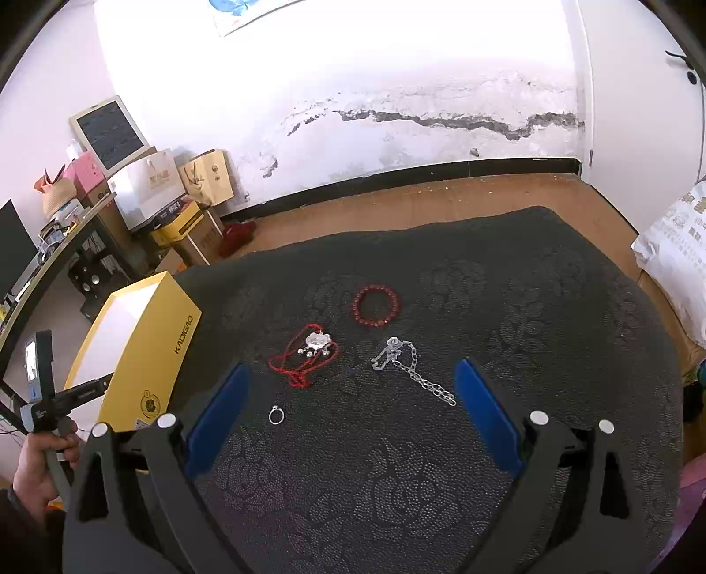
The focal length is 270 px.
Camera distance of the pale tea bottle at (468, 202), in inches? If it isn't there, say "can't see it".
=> can't see it
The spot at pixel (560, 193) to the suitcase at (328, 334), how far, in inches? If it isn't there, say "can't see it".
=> can't see it
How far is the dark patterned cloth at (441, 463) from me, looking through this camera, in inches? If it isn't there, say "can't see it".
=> roughly 7.6 in
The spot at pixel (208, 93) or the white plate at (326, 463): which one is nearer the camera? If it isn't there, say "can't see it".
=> can't see it
